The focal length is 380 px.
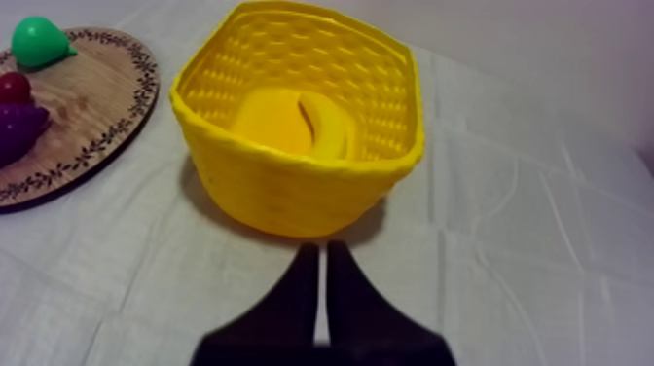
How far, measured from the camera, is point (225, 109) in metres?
0.34

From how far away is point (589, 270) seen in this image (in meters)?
0.37

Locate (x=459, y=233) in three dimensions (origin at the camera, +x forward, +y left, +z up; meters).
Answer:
(0.353, -0.118, -0.047)

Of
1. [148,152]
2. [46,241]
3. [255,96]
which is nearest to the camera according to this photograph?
[46,241]

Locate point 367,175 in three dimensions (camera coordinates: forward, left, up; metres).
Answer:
(0.225, -0.018, 0.005)

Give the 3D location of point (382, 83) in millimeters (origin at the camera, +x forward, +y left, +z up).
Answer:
(381, -47, 105)

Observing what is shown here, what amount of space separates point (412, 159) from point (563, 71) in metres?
0.53

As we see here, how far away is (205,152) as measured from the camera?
0.23m

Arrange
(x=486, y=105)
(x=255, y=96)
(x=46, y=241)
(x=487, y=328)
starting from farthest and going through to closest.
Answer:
(x=486, y=105) > (x=255, y=96) > (x=487, y=328) > (x=46, y=241)

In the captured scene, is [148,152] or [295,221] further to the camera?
[148,152]

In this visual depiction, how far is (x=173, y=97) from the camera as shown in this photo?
217 mm

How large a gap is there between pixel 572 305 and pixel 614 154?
1.404 ft

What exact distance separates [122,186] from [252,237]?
0.12 m

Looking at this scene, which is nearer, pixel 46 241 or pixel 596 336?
pixel 46 241

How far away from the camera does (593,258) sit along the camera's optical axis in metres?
0.38

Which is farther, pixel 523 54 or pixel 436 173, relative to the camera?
pixel 523 54

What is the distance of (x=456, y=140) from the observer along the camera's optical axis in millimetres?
452

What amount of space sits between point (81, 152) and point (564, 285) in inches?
19.67

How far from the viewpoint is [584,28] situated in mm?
517

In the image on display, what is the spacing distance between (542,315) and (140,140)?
422 mm

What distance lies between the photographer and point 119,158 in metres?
0.30

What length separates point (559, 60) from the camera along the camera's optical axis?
1.861 ft

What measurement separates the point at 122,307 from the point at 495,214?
363 millimetres
